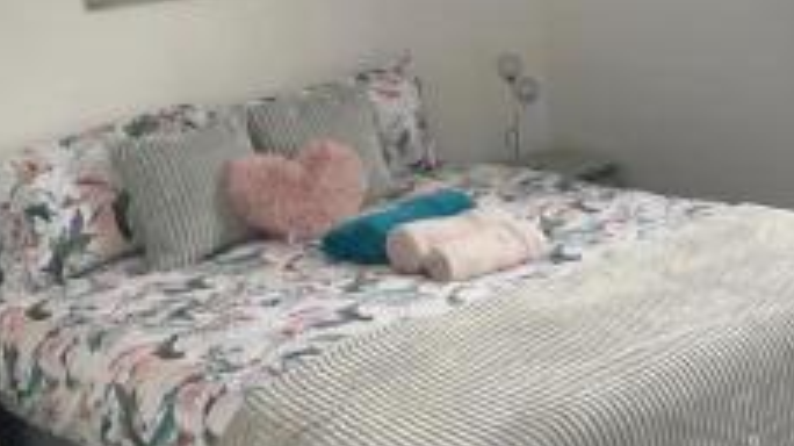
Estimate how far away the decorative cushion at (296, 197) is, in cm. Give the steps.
Opposite edges: (224, 189), (369, 189)
True span ≈ 35.6 cm
Span in pixels = 369 - 224 = 145 px
Focal length ≈ 1280 px
Depth = focal length · true span / span in pixels = 1280 · 35.6 / 145 = 314.3 cm
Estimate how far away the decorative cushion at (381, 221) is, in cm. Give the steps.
Opposite edges: (329, 259), (471, 195)
True span ≈ 36.5 cm
Span in pixels = √((471 - 329)² + (259 - 195)²) = 156 px
Depth = focal length · true span / span in pixels = 1280 · 36.5 / 156 = 299.5 cm
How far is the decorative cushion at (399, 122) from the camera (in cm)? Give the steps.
Opposite edges: (378, 59), (426, 172)
True span ≈ 35.5 cm
Span in pixels = √((426 - 378)² + (172 - 59)²) = 123 px
Depth = focal length · true span / span in pixels = 1280 · 35.5 / 123 = 369.4 cm
